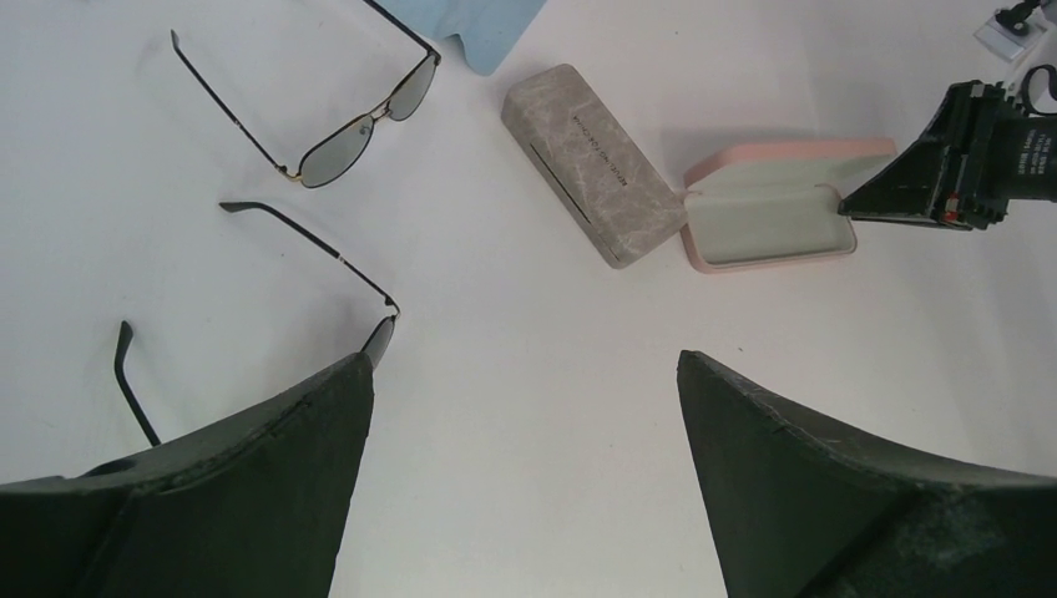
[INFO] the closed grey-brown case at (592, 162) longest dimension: 16 centimeters
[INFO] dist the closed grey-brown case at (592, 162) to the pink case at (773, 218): 18 centimeters
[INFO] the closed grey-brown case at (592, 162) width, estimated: 7 centimeters
